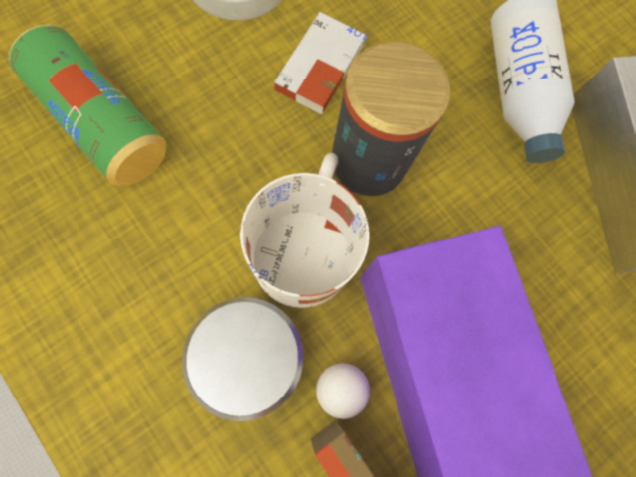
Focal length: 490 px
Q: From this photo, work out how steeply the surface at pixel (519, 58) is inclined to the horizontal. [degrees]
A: 48
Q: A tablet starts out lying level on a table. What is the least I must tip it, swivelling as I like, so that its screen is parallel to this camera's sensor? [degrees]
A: 15
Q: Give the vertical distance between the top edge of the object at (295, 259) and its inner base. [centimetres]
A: 7.8
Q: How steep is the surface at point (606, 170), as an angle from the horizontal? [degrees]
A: 90
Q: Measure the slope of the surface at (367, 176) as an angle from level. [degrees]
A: 90
